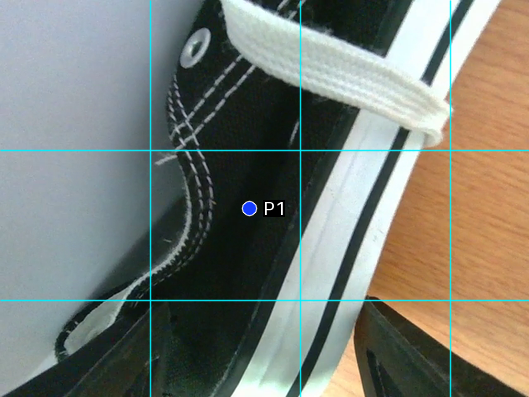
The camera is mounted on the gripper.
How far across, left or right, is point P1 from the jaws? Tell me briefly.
Looks like 0.003 m left.
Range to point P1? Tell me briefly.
0.074 m.
